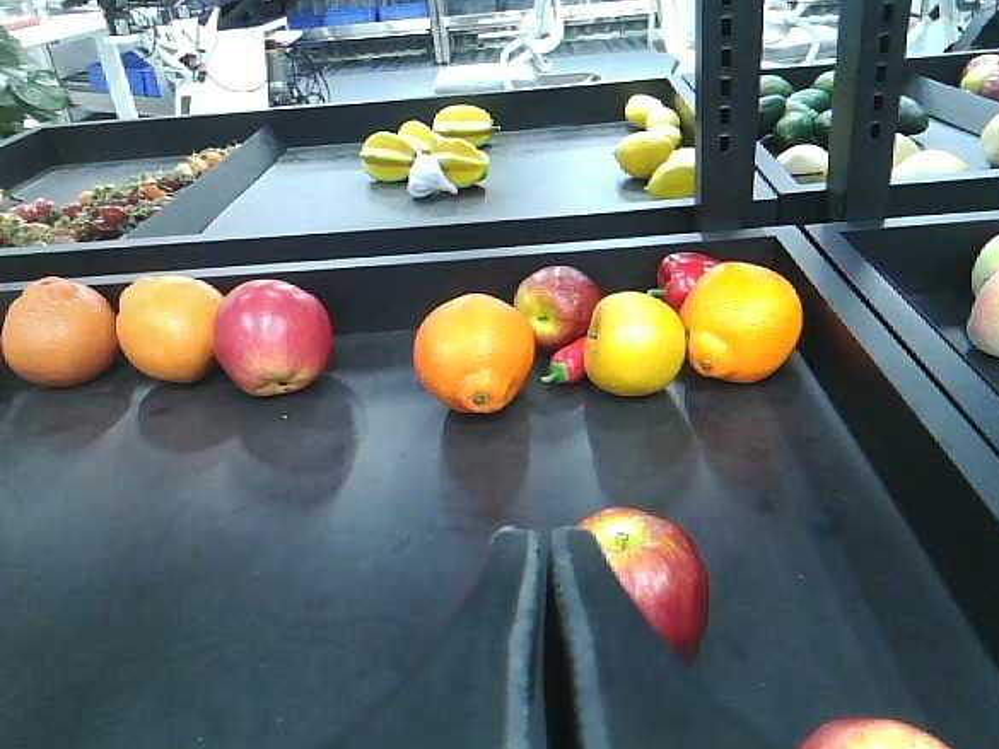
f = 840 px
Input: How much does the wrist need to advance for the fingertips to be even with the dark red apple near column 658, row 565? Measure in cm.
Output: 23.1 centimetres
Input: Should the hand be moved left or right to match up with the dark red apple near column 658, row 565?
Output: right
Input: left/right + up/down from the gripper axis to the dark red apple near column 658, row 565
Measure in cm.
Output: right: 5.6 centimetres / down: 14.8 centimetres
